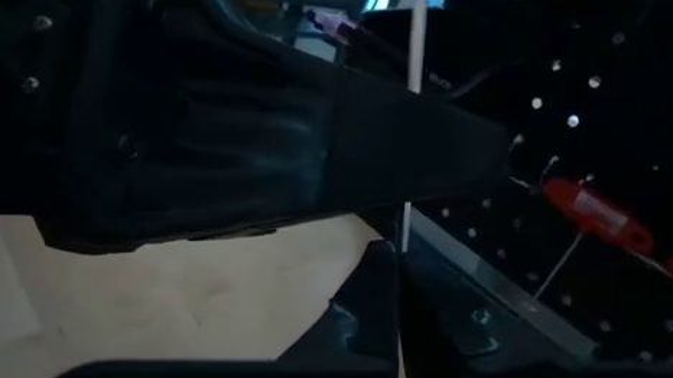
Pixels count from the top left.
From where the picture was taken, the spot at pixel 44,108 is about 80 mm away.
The spot at pixel 57,95 has a depth from the camera of 80 mm.
Measured from the camera, the spot at pixel 90,318 is 321 mm away.
Going straight from the spot at pixel 188,318 to the spot at pixel 44,108 covers 286 mm.
Along the camera's viewing axis, the spot at pixel 124,322 is 325 mm out.
Along the camera's viewing axis, the spot at pixel 188,318 is 340 mm out.
The distance from the camera to the spot at pixel 387,189 is 92 mm.
The estimated distance from the spot at pixel 124,322 to the spot at pixel 90,318 is 22 mm.
